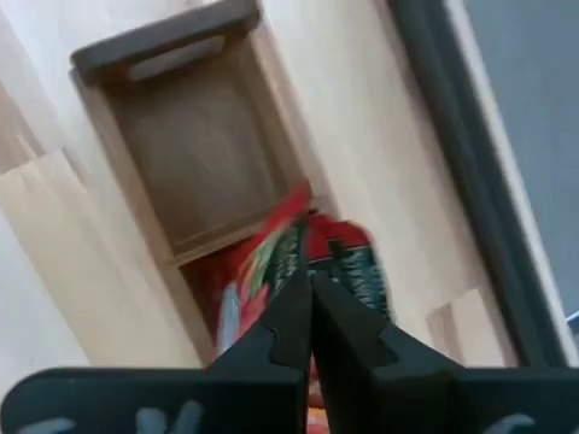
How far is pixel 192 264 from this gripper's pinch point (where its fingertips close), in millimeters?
107

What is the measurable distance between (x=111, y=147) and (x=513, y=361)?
27.5 centimetres

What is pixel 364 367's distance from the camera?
0.202 ft

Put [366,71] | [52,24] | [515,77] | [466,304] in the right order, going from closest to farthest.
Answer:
[52,24], [366,71], [466,304], [515,77]

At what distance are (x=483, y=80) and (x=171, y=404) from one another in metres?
0.26

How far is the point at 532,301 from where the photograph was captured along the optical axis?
9.67 inches

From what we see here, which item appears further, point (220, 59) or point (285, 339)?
point (220, 59)

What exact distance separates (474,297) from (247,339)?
221 millimetres

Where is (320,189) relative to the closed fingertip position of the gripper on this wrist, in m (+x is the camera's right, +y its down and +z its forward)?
(0.011, -0.034, 0.106)

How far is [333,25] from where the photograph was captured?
0.21 m

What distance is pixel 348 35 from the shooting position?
21.5cm

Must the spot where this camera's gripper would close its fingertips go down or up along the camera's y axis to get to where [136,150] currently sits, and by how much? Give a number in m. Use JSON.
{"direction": "up", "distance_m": 0.052}

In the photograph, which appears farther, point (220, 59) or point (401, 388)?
point (220, 59)

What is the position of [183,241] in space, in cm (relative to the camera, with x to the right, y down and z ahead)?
(-5.4, 1.3, 19.8)

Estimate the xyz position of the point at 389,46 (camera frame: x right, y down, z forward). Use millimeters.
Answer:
(55, -95, 223)

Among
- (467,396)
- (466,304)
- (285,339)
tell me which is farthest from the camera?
(466,304)

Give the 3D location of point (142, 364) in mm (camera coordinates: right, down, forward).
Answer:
(-76, 76, 198)

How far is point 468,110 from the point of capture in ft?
0.74

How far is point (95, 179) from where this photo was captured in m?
0.19

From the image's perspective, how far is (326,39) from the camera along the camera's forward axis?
0.21 meters

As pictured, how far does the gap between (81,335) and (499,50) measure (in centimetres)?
137.1

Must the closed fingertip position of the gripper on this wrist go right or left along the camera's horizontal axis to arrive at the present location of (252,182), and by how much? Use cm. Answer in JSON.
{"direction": "left", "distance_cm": 2.5}

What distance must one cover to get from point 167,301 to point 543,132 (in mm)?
1409

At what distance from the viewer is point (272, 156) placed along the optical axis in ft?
0.68

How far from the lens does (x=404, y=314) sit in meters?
0.24

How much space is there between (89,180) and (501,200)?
0.23 meters

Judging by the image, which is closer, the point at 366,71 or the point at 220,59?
the point at 220,59
